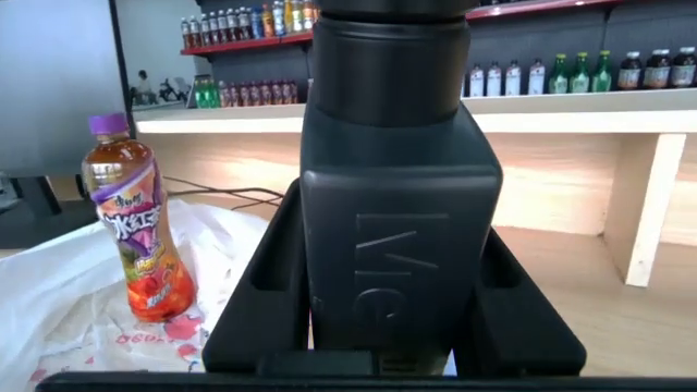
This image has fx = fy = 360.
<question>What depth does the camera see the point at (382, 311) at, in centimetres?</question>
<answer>approx. 7.6 centimetres</answer>
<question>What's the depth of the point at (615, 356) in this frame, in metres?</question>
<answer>approx. 0.302 metres</answer>
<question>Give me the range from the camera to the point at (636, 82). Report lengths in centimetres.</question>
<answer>approx. 144.8 centimetres</answer>
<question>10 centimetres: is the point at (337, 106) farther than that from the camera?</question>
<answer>no</answer>
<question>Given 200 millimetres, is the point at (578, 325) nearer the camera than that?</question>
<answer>no</answer>
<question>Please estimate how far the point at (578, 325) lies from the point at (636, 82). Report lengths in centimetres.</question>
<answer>approx. 155.8 centimetres</answer>
